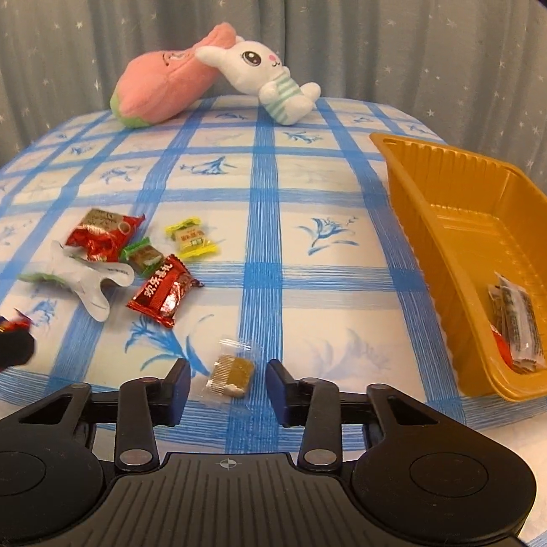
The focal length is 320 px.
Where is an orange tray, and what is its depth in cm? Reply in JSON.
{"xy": [472, 217], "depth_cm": 26.7}
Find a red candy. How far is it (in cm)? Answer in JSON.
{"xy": [103, 232], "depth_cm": 24.2}
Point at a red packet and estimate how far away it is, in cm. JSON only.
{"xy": [161, 293], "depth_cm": 20.4}
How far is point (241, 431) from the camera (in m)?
0.154
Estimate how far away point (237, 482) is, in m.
0.051
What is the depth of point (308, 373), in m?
0.175
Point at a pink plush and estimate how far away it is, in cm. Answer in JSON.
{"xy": [159, 84], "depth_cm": 39.4}
